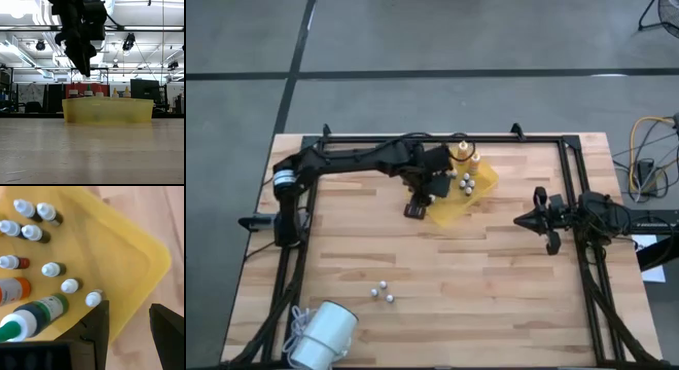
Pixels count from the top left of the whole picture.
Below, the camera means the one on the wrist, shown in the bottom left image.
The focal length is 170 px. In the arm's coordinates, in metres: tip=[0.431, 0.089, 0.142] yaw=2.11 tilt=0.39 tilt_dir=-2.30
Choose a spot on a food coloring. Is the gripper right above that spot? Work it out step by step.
Food coloring: at (54, 269)
Going straight down, the gripper lands at: (134, 294)
Offset right in the image ≈ -0.096 m
Offset up in the image ≈ 0.034 m
Image right, in the arm's axes = (cos(yaw), sin(yaw)) = (cos(2.11), sin(2.11)) = (-0.513, 0.858)
Image up, in the arm's axes = (-sin(yaw), cos(yaw)) = (-0.858, -0.513)
Move = offset right × image right + offset up × image up = -0.096 × (-0.513, 0.858) + 0.034 × (-0.858, -0.513) = (0.020, -0.100) m
New position = tip + move = (0.431, 0.089) + (0.020, -0.100) = (0.451, -0.011) m
Distance to move = √(0.020² + (-0.100)²) = 0.102 m
Lined up (within 0.02 m)? 0.102 ≥ 0.02, so no
